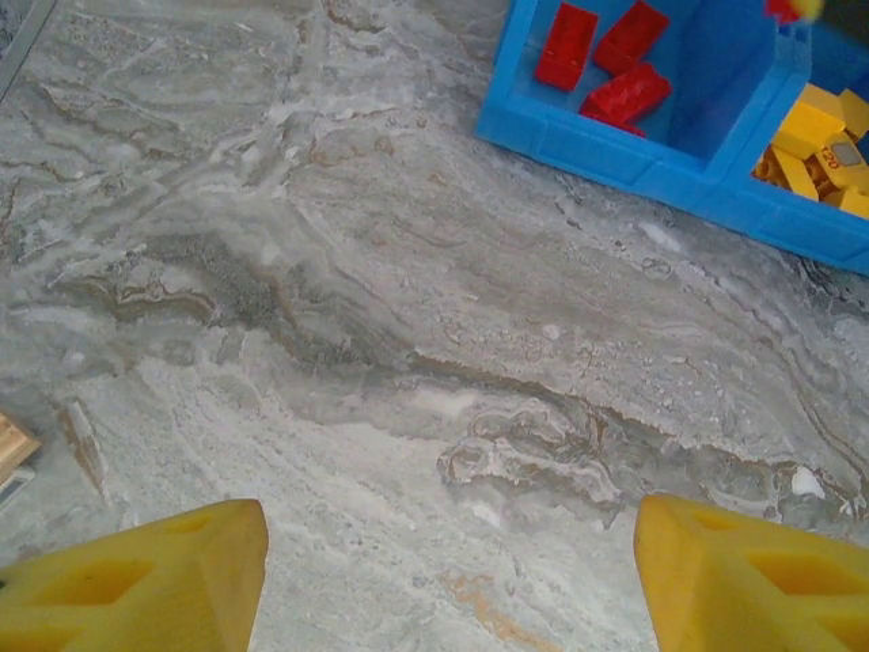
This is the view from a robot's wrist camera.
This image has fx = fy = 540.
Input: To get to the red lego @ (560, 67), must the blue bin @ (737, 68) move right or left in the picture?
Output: Left.
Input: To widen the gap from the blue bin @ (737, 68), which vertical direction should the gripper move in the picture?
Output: Down.
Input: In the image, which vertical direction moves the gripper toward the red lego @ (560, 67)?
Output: Up.
